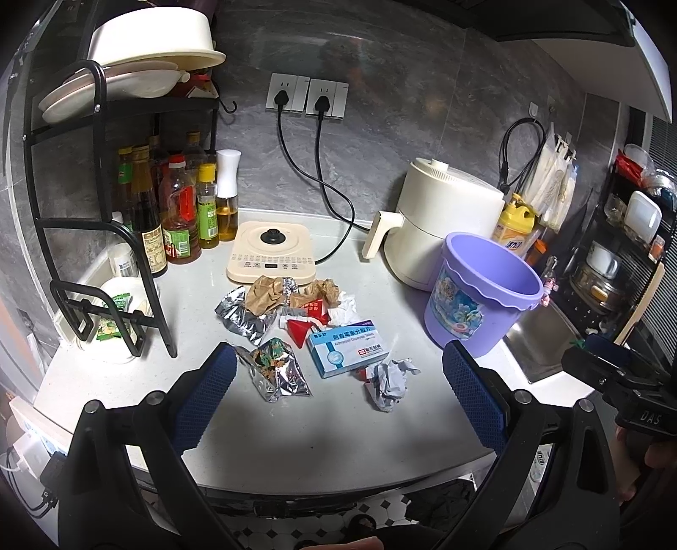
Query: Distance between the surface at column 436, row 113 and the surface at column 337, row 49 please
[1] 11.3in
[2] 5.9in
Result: 1
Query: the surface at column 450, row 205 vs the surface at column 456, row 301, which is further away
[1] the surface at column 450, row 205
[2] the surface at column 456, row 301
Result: 1
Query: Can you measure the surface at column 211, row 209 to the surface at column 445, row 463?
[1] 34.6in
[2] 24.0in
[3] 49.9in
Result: 2
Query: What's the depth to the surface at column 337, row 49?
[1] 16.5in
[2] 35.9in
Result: 1
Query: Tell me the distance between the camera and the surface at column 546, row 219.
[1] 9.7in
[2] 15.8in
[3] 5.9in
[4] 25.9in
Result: 4
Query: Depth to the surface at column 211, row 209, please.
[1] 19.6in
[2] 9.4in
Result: 1
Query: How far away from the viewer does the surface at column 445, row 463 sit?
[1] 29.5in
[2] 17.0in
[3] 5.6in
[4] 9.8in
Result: 4
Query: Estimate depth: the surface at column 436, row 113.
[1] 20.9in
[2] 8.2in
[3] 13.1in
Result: 1
